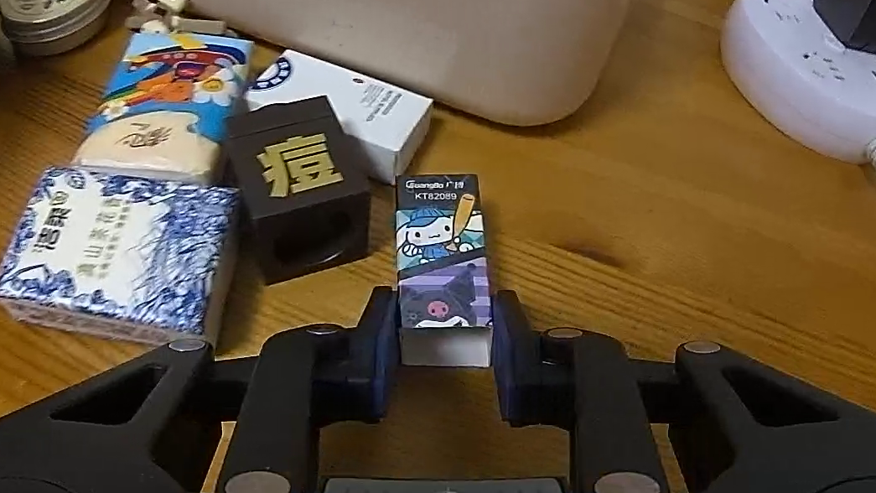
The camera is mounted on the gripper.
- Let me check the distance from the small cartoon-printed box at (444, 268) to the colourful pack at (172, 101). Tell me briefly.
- About 4.2 in, straight-line.
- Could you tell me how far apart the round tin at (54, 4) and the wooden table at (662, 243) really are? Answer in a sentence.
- I'd say 10.0 in.
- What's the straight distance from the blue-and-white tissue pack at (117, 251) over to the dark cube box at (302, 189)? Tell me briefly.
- Estimated: 2.1 in.
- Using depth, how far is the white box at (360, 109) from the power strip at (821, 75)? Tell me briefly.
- 8.1 in or so.
